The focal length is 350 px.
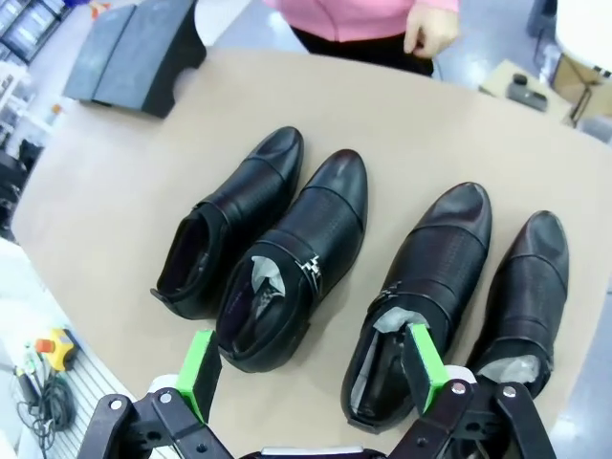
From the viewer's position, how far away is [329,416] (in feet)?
1.14

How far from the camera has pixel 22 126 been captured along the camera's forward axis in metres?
2.91

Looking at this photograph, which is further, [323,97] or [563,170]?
[323,97]

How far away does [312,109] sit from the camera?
47.7cm

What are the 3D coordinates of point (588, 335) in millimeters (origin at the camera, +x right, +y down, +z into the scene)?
(307, 107, 276)

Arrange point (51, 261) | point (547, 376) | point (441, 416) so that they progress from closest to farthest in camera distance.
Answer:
point (441, 416), point (547, 376), point (51, 261)

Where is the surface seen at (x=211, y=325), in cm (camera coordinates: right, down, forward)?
(-12.2, 11.4, 42.6)

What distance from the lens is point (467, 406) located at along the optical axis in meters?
0.08

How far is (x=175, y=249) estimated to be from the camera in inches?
14.65

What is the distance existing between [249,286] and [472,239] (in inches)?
8.88

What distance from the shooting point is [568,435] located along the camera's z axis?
0.74m

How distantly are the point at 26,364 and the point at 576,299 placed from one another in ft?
3.65

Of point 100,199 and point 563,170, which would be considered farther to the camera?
point 100,199

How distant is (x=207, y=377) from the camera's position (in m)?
0.12

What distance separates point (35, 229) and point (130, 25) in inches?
20.44

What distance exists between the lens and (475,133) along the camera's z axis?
388 millimetres

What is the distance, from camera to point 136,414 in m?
0.09

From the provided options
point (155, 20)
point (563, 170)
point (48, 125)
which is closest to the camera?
point (563, 170)

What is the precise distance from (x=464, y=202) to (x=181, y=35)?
0.54 metres

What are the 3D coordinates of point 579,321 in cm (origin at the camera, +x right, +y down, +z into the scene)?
(29.6, 9.2, 28.5)

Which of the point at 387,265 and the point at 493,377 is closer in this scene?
the point at 493,377

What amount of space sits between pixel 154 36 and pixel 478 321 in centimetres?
69.3

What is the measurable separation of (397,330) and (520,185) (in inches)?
9.36
